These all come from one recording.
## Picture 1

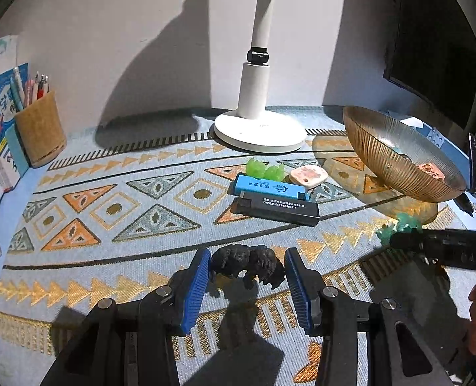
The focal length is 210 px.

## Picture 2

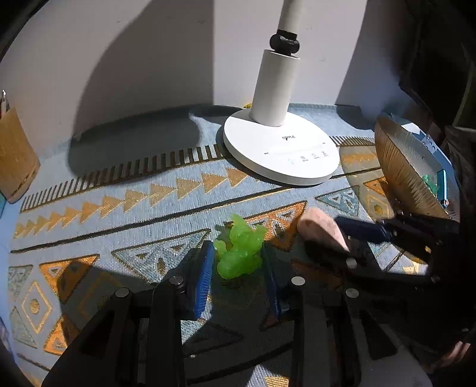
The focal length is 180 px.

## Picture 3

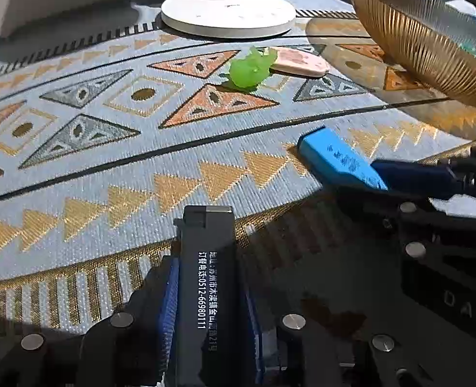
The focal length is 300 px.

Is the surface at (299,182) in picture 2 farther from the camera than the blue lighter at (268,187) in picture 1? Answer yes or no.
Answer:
No
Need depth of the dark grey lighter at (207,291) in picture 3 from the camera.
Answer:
11.1 centimetres
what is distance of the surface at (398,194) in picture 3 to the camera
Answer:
11.9 centimetres
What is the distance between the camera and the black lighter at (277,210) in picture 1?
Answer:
18.7 centimetres
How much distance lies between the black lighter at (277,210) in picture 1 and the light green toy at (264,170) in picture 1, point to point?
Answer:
5.7 centimetres
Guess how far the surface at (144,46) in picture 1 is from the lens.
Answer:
26.5 centimetres
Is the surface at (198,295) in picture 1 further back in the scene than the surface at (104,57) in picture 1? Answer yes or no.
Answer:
No
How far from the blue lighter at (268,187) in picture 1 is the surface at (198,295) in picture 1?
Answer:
14.4 centimetres
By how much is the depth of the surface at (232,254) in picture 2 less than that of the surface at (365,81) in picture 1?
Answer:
29.4 centimetres
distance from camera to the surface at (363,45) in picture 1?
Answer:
33.7 centimetres
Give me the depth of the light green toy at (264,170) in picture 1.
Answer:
22.6 centimetres
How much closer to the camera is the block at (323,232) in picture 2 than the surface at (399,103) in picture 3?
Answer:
9.0 centimetres
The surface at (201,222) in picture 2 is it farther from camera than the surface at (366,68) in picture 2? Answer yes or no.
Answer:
No
